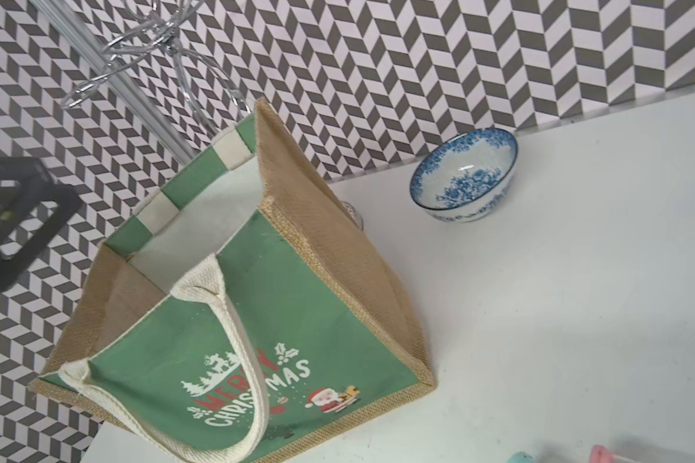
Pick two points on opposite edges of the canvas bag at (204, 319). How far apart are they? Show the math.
True span ≈ 30.1 cm
Edges: (130, 218), (302, 451)
Span in pixels = √((302 - 130)² + (451 - 218)²) = 290 px
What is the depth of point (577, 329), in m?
0.332
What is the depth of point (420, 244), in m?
0.494
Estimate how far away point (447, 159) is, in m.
0.506
